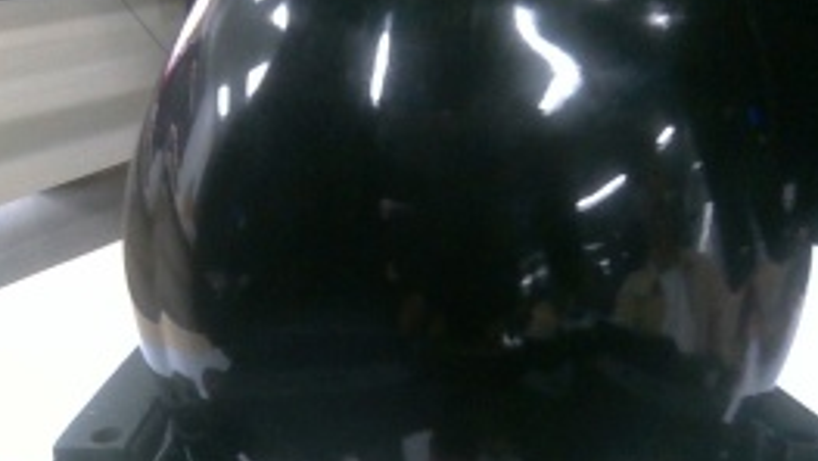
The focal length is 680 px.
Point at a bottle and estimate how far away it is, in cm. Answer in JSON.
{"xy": [468, 238], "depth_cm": 5.2}
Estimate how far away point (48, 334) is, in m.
0.370
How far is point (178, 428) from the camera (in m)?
0.076
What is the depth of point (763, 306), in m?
0.060
